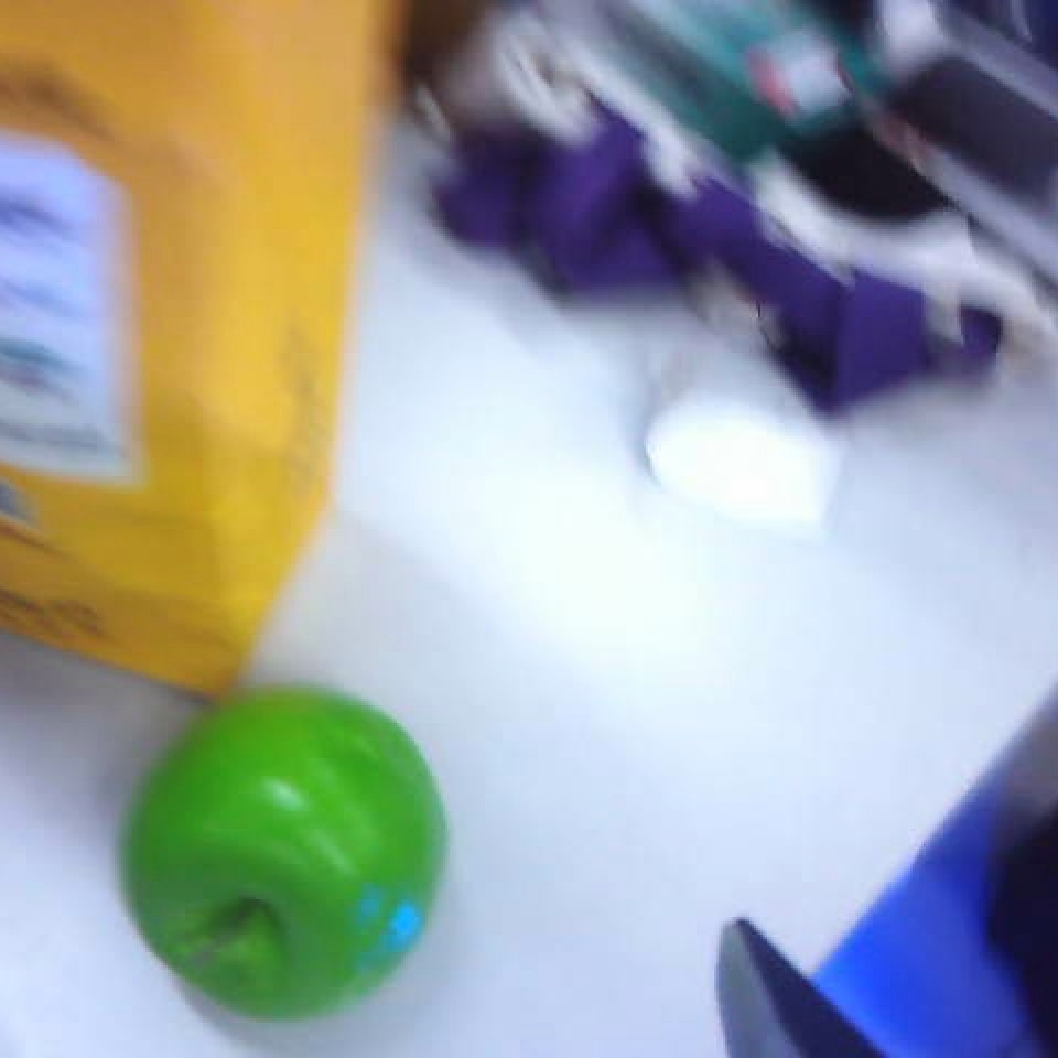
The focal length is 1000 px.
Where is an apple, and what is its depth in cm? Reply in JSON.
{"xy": [285, 847], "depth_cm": 22.6}
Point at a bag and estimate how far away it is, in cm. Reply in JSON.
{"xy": [42, 309], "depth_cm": 19.3}
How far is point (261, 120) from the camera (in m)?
0.177
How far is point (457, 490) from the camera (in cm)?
39.6
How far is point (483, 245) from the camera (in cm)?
49.0
